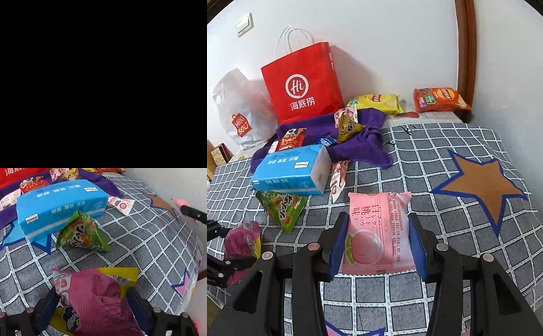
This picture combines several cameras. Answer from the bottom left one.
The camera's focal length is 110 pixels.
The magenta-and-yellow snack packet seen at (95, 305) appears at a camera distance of 3.2 in.
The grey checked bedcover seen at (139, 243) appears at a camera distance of 7.5 in.
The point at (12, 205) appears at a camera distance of 5.6 in.
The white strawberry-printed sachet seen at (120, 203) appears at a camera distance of 9.5 in.
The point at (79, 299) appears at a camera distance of 3.3 in.
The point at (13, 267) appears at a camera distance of 4.7 in.
